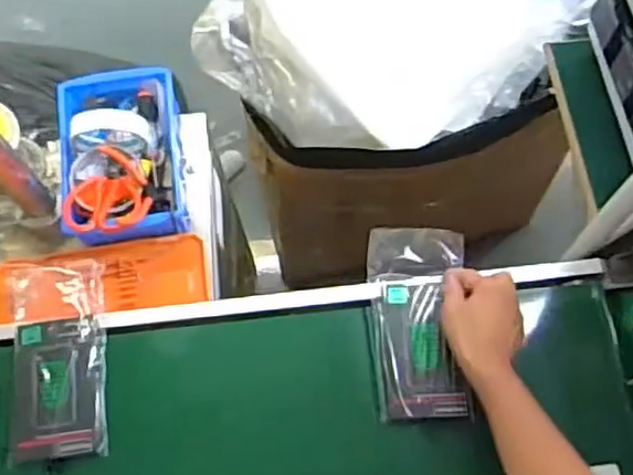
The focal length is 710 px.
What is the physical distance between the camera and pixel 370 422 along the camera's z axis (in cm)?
67.0

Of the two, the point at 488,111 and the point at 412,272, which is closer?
the point at 412,272

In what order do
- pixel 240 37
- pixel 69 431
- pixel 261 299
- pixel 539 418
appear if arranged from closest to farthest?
pixel 539 418 → pixel 69 431 → pixel 261 299 → pixel 240 37

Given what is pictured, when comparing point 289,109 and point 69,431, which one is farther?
point 289,109

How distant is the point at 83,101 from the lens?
2.800 ft

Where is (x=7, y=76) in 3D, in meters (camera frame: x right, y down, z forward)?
(-0.470, -0.245, 1.091)

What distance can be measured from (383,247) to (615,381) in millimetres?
268

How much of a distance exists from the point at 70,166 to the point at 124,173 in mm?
64

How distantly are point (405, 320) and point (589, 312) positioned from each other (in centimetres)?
20.1

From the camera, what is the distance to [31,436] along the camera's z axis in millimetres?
655

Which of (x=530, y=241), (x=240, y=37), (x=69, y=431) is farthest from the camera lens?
(x=530, y=241)

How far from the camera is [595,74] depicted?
0.876 m

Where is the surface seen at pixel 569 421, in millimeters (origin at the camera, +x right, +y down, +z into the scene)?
(274, 199, 761)

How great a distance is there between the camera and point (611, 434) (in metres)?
0.698

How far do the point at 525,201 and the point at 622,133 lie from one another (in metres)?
0.618

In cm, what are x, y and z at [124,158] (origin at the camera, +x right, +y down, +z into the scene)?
(-21.4, -8.8, 79.5)

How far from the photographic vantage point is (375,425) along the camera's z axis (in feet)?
2.191

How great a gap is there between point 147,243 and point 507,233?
0.941 metres

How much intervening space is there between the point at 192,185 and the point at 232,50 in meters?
0.265

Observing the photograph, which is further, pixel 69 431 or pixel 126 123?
pixel 126 123

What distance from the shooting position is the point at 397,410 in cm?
66.1

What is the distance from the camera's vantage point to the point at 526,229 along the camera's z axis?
152.6 cm

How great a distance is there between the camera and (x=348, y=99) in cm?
106.5
